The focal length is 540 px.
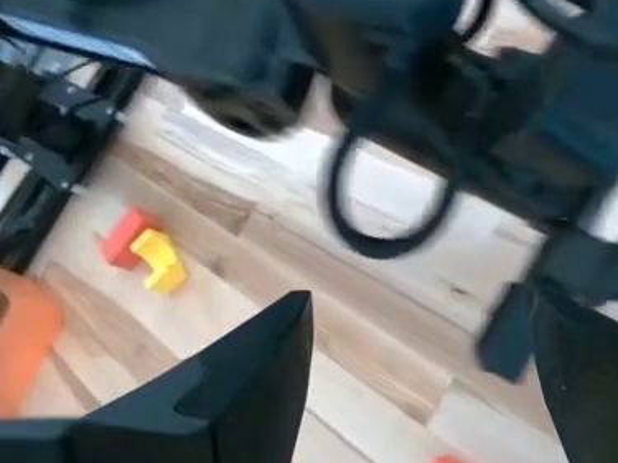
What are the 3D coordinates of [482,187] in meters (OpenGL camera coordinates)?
(0.075, 0.019, -0.222)

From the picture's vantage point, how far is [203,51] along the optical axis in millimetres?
256

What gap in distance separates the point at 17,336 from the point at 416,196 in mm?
458

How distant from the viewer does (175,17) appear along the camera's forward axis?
271mm

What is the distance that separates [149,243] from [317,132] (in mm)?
210

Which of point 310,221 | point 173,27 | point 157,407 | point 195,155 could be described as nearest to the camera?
point 157,407

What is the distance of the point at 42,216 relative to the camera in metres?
0.71

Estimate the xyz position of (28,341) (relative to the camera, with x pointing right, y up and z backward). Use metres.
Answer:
(-0.305, -0.121, -0.631)

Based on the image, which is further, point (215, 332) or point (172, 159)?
point (172, 159)

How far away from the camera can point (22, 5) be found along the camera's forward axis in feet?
1.04

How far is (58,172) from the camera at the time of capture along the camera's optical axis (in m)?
0.71

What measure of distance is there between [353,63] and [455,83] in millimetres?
50

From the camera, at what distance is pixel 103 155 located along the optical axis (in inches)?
28.51

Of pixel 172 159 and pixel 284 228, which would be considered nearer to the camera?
pixel 284 228

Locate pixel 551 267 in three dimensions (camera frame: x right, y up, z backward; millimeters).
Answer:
(94, -14, -198)

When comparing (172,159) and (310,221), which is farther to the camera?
(172,159)

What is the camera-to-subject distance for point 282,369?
0.271ft

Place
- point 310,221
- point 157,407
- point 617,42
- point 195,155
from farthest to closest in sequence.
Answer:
1. point 195,155
2. point 310,221
3. point 617,42
4. point 157,407

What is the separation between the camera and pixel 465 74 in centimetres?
21.4

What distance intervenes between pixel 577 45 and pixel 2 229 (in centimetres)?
71.9

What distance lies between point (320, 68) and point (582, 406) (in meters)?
0.17

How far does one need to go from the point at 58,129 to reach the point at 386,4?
0.63m

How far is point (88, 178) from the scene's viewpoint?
0.72m
